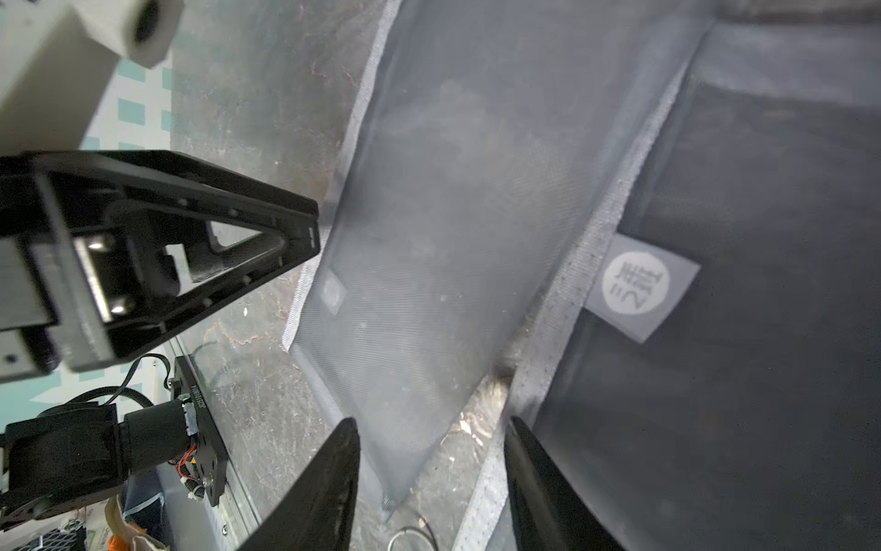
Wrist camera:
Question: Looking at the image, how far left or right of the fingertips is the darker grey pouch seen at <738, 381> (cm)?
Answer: 7.1 cm right

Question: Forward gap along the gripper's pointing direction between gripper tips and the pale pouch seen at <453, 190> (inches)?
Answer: around 2.4 in

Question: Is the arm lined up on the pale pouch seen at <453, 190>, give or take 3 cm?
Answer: no

